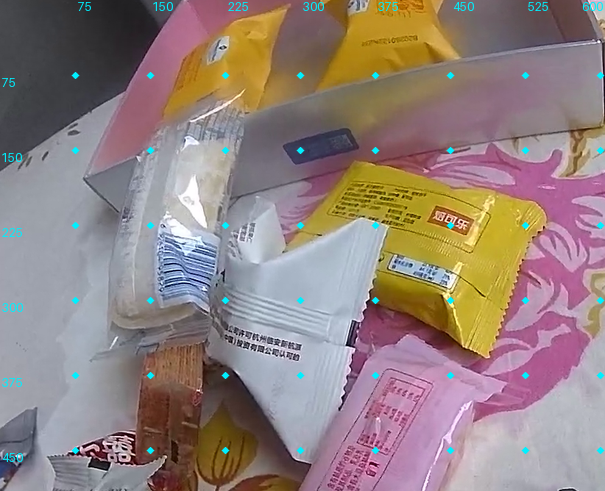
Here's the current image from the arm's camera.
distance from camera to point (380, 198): 20.4 cm
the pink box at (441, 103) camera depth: 21.8 cm
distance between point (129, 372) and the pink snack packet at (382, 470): 15.0 cm
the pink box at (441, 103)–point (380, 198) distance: 5.1 cm
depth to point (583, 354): 15.9 cm
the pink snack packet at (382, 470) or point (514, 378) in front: the pink snack packet at (382, 470)
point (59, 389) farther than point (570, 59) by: 7.7 cm
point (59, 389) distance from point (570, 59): 28.2 cm
